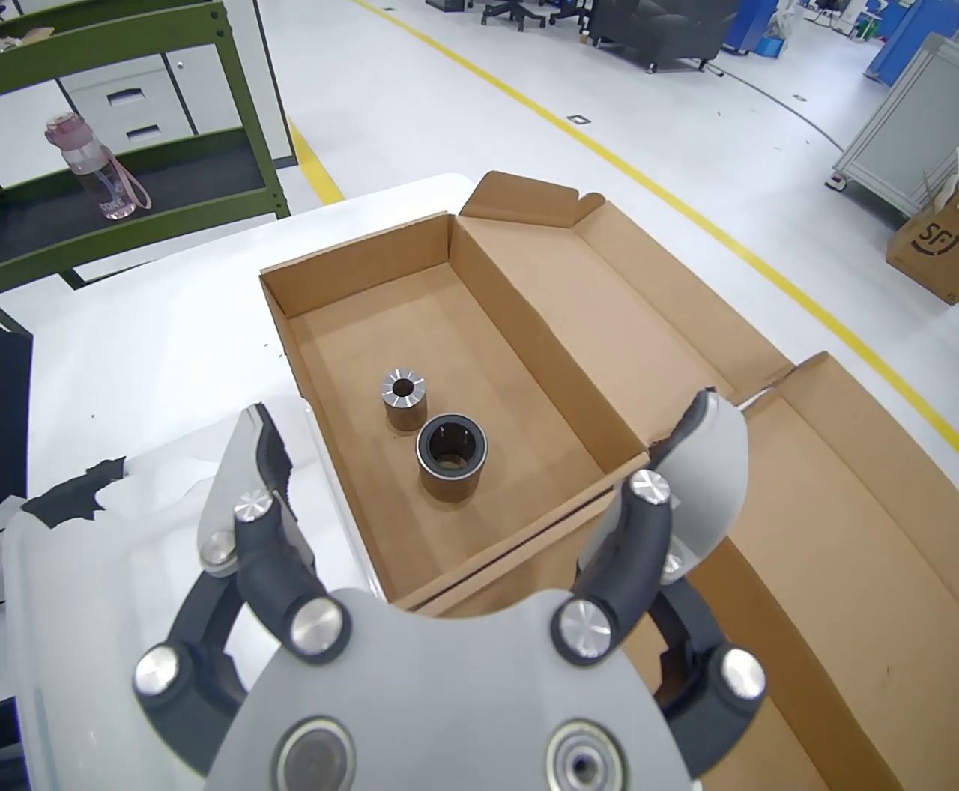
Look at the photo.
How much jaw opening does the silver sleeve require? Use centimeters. ~3.5 centimeters
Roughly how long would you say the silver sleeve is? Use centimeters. ~5.9 centimeters
